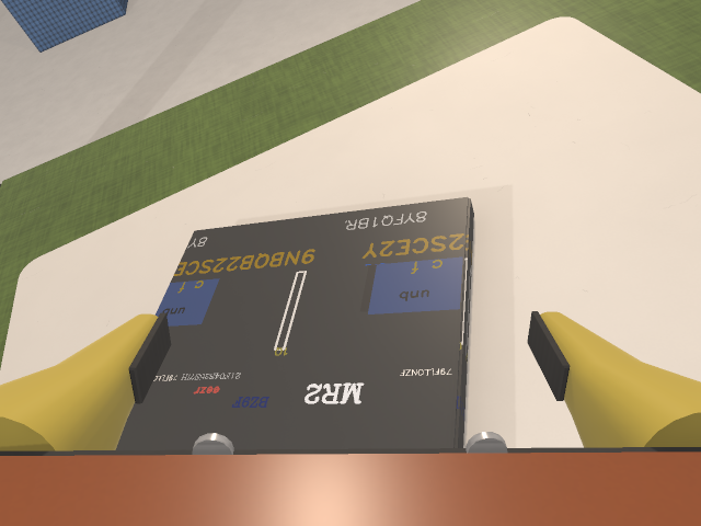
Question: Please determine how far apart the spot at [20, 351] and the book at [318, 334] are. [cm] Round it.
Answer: 17

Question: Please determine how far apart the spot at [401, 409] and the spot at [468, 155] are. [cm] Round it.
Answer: 15

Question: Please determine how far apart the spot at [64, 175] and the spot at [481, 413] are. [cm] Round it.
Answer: 35

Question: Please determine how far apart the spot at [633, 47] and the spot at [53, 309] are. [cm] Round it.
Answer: 34

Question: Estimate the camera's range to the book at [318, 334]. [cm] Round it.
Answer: 23

